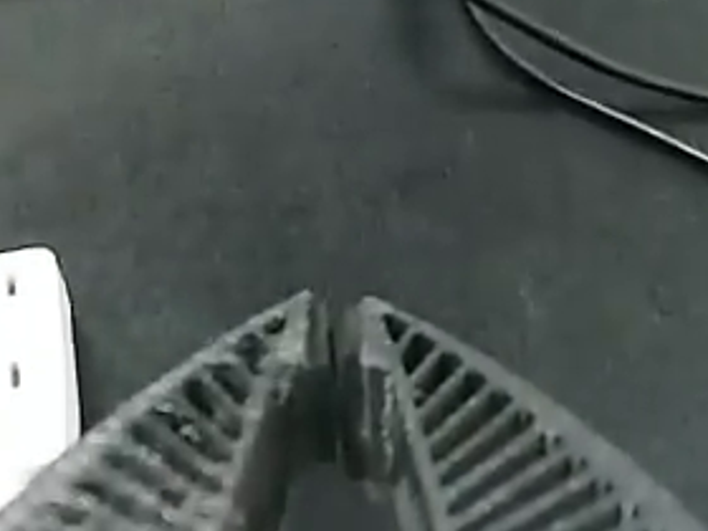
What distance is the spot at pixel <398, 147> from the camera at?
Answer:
268 millimetres
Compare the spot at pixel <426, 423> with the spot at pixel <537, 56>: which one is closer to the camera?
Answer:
The spot at pixel <426, 423>
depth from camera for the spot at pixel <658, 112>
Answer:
271 millimetres
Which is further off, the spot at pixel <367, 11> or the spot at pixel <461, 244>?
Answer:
The spot at pixel <367, 11>
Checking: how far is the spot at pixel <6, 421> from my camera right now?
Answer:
219 millimetres
